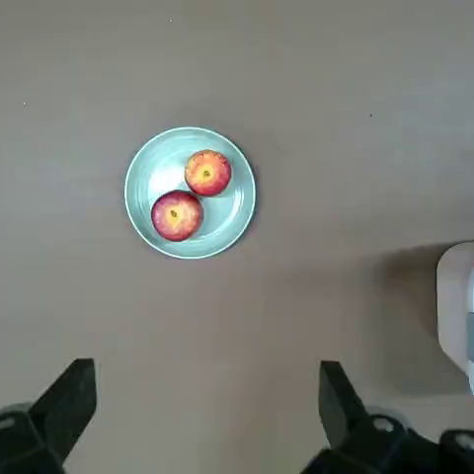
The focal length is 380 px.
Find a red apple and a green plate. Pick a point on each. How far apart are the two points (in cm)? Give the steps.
Red apple: pixel (176, 211), depth ≈ 54.5 cm
Green plate: pixel (156, 168), depth ≈ 59.7 cm
Gap across the image ≈ 8.1 cm
Depth gap = 59.7 - 54.5 = 5.2 cm
Distance = √(gap across the image² + depth gap²) = √(8.1² + 5.2²) = 9.6 cm
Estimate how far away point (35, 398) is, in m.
0.657
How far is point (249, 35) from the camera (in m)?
0.579
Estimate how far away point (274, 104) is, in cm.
59.1
